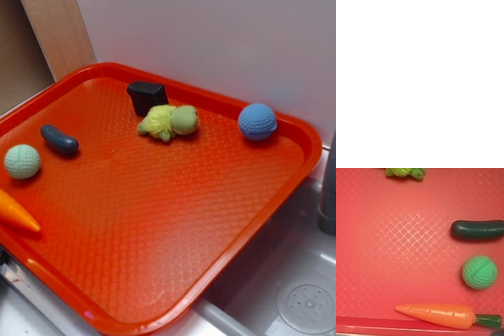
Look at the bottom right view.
Give me the width of the pale green ball @ (480, 272), please. I'd put it at 1.6 inches.
